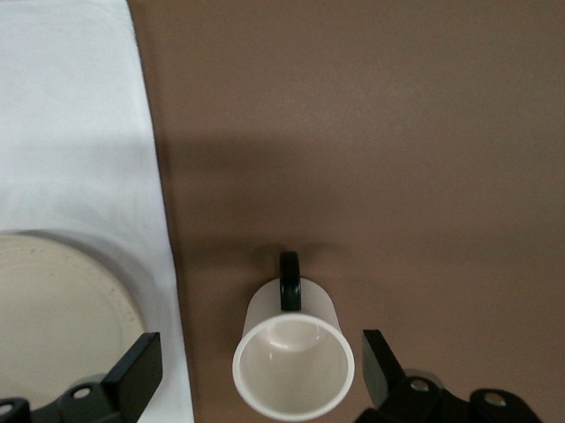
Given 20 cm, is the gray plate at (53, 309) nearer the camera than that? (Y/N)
N

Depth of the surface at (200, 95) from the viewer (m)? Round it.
roughly 0.31 m

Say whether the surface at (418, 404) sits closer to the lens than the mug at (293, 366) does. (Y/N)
Y

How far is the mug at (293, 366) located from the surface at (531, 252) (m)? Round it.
roughly 0.27 m

